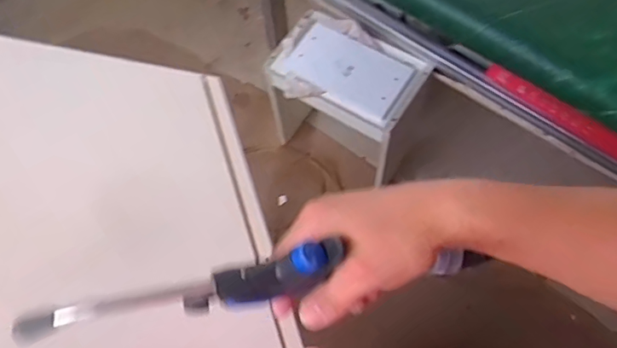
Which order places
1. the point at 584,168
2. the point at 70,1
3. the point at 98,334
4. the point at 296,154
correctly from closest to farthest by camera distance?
the point at 98,334 < the point at 584,168 < the point at 296,154 < the point at 70,1

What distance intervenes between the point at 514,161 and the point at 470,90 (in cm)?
24.3

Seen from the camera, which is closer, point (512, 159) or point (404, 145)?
point (512, 159)

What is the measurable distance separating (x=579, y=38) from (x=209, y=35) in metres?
1.868

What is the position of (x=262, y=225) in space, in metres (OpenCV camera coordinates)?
(-0.044, 0.050, 0.494)

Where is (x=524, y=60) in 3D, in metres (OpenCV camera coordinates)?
(0.360, -0.188, 0.848)

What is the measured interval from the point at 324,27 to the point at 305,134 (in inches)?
20.25

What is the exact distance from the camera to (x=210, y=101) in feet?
1.779

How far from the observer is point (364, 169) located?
182.3 cm

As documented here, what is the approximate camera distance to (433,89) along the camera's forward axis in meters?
1.438

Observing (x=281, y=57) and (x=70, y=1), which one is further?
(x=70, y=1)

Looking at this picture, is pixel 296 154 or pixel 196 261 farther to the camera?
pixel 296 154

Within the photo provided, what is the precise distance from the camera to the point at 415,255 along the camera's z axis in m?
0.305

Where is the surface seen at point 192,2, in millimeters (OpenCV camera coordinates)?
(-528, -779, 2308)

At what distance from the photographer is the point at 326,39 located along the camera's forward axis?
1384 millimetres

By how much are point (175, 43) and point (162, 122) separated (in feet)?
4.833

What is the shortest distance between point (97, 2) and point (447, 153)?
68.65 inches

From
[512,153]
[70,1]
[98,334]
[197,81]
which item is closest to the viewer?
[98,334]

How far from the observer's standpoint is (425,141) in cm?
157.0

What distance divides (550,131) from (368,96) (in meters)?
0.462

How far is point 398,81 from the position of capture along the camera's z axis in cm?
134.7

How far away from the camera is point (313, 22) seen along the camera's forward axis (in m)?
1.410

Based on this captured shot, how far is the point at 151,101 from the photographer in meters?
0.506
